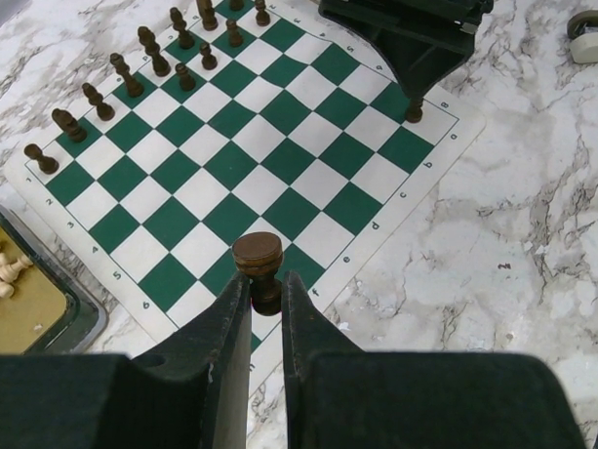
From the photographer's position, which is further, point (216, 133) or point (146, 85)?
point (146, 85)

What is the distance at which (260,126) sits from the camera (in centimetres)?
40.0

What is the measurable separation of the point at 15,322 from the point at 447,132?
0.404 metres

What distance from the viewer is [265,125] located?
1.312ft

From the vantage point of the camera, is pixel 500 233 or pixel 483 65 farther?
pixel 483 65

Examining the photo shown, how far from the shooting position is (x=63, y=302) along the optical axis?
1.124 feet

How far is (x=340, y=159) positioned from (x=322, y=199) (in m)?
0.043

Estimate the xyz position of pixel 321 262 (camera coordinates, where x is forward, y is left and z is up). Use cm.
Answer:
(34.1, -1.8, -3.0)

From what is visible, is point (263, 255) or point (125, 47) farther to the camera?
point (125, 47)

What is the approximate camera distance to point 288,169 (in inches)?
14.90

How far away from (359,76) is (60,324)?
0.335 metres

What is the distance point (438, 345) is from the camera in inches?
12.17

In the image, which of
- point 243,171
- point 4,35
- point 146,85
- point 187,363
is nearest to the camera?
point 187,363

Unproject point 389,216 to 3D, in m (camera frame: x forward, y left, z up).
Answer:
(0.352, -0.075, 0.007)

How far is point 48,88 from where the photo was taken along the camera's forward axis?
449mm

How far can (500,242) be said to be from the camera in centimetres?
33.6

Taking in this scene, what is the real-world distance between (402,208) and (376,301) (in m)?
0.082

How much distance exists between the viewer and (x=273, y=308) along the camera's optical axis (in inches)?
5.51

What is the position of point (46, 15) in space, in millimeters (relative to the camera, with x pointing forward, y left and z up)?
(500, 305, 253)

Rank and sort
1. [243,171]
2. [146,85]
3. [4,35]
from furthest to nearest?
1. [4,35]
2. [146,85]
3. [243,171]

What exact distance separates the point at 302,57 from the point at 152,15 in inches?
7.61

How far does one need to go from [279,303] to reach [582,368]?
26.6 centimetres

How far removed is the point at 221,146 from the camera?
0.395 meters
